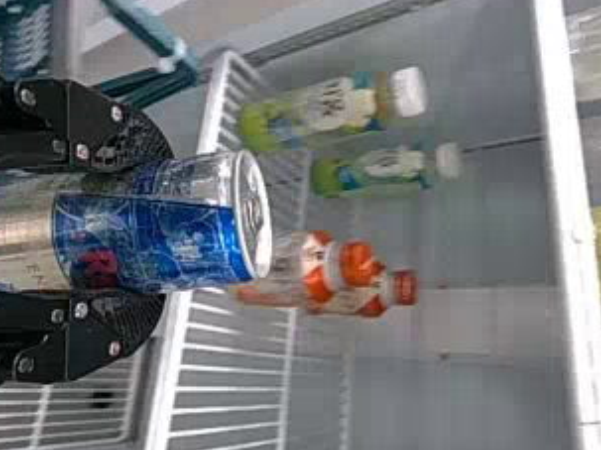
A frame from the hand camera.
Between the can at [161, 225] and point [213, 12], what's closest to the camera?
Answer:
The can at [161, 225]
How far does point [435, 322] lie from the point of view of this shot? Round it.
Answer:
Approx. 22 in
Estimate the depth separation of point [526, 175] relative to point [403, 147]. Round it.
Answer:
Approx. 3 in
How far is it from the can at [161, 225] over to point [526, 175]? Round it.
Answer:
Approx. 22 in
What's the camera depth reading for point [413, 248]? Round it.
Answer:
Approx. 25 in
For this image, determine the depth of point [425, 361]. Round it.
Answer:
Approx. 22 in
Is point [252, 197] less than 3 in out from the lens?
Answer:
No
